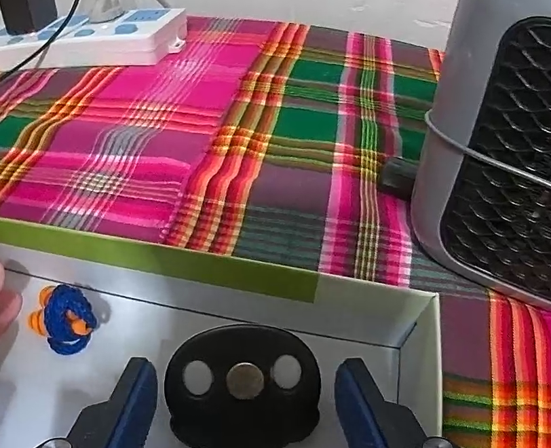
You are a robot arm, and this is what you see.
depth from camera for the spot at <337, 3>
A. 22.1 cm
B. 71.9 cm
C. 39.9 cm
C. 39.9 cm
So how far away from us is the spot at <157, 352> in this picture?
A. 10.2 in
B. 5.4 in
B. 5.4 in
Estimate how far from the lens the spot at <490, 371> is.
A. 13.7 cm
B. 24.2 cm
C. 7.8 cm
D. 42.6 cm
A. 13.7 cm
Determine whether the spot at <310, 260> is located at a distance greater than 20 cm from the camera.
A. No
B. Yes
A. No
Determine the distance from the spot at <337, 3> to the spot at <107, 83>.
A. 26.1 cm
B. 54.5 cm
A. 26.1 cm
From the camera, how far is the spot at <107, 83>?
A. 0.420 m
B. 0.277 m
B. 0.277 m
